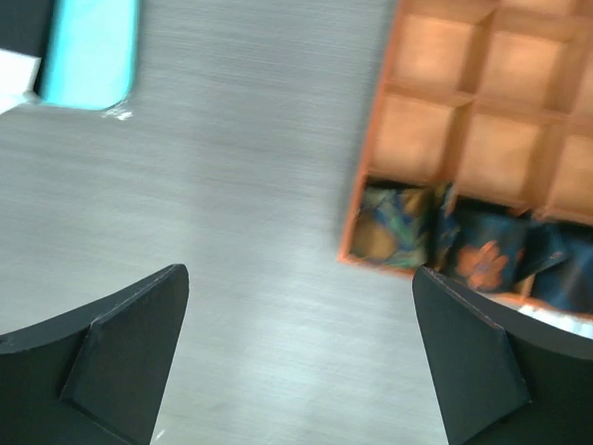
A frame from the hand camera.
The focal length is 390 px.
### which of the point at (105, 106) and the point at (159, 389) does the camera see from farther away
Return JSON.
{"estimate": "point at (105, 106)"}

### Report the depth value at the point at (320, 204). Use inches. Return JSON.
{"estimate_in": 16.3}

### What's the depth of the point at (190, 222) in this frame? Use inches. Return JSON.
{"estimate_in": 17.0}

### Relative to the camera, is the point at (412, 85) farther off than the point at (64, 46)? Return JSON.
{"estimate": false}

### Please compute the straight-line distance between the point at (105, 106) and the point at (320, 204). Use inches. Return JSON.
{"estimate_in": 10.2}

### Compute the depth of the point at (490, 312) in camera coordinates. Use inches. Return JSON.
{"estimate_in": 3.7}

### Compute the norm of the vector from the point at (412, 85) to the point at (190, 222). Use inches. Return JSON.
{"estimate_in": 10.6}

